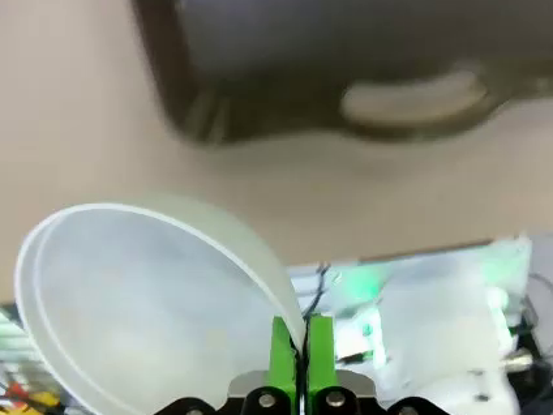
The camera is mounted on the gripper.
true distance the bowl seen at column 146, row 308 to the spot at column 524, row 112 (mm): 253
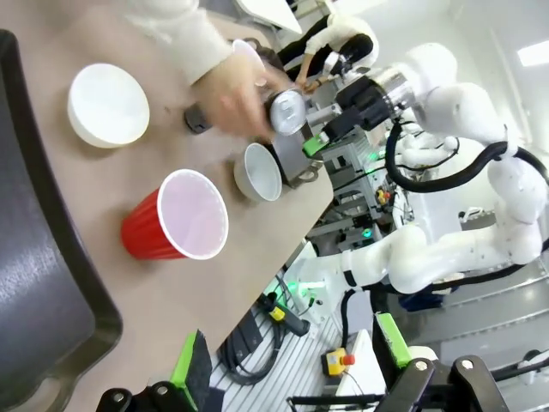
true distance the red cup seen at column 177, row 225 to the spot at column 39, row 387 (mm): 248
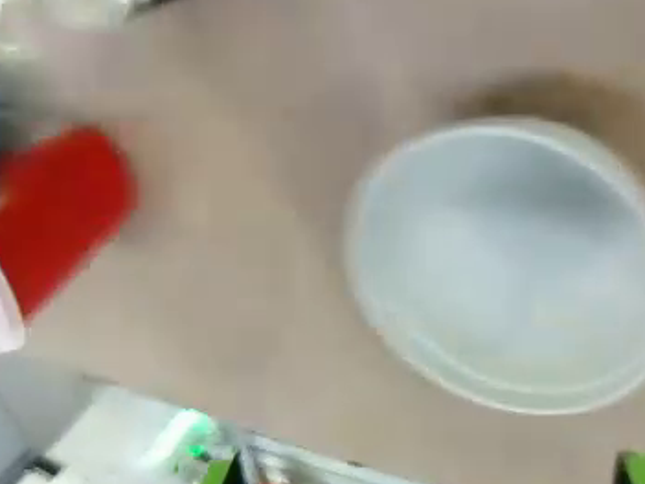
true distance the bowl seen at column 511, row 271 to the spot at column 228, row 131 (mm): 143
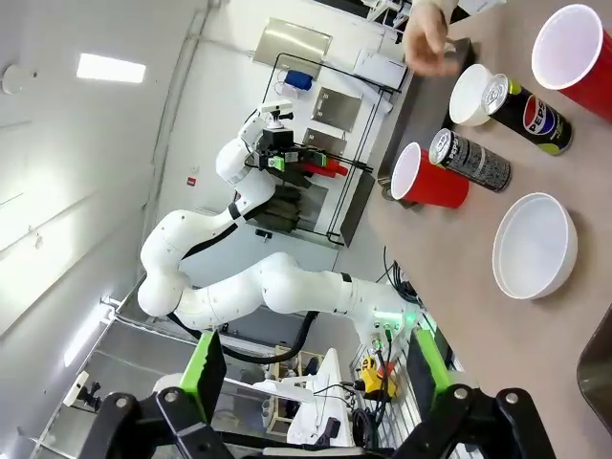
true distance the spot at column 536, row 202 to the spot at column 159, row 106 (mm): 3663
